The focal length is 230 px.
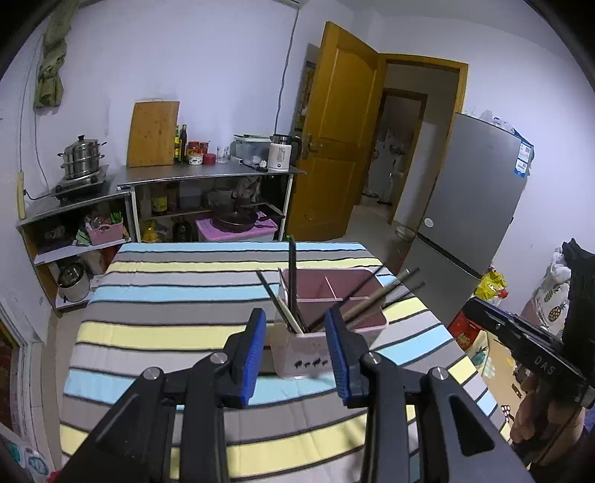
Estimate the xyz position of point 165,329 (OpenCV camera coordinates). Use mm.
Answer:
(-215, 124, 326)

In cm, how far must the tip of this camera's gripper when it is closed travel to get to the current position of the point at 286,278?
16.8

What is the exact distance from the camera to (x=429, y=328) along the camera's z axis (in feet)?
1.392

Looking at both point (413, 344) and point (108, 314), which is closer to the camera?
point (108, 314)

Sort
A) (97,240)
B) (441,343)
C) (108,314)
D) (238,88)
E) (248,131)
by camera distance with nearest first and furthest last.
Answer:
(108,314)
(441,343)
(97,240)
(238,88)
(248,131)

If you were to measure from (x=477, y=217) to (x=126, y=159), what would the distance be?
2091mm

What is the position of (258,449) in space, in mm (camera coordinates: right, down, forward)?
(-44, 242, 205)

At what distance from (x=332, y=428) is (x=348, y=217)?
7.288ft

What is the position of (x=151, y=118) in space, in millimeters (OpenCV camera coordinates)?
(-898, -858, 1036)

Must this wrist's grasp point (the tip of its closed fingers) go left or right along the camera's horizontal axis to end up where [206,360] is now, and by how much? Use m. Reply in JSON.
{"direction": "left", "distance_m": 0.033}

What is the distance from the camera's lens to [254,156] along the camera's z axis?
146.4cm

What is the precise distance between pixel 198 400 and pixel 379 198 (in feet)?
13.767

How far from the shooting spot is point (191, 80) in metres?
1.072

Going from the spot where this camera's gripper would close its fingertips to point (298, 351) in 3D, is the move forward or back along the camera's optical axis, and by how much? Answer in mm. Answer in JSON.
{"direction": "forward", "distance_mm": 145}

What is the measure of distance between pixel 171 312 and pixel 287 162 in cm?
125.2

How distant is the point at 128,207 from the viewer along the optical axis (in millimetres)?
918

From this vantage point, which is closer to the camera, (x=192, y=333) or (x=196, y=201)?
(x=192, y=333)

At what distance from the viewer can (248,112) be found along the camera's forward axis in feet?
4.760

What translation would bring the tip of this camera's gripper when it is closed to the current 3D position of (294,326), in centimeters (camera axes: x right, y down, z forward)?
(0.0, 4.4, 11.5)

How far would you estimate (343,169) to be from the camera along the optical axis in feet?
6.140

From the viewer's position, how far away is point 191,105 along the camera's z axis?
117.9 centimetres

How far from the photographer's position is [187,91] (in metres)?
1.105

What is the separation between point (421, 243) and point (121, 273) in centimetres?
138.1

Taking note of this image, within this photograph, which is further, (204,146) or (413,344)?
(204,146)

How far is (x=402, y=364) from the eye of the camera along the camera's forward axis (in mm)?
348

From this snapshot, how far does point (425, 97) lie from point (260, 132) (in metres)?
2.323

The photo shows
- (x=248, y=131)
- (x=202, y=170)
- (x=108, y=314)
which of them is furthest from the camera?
(x=248, y=131)
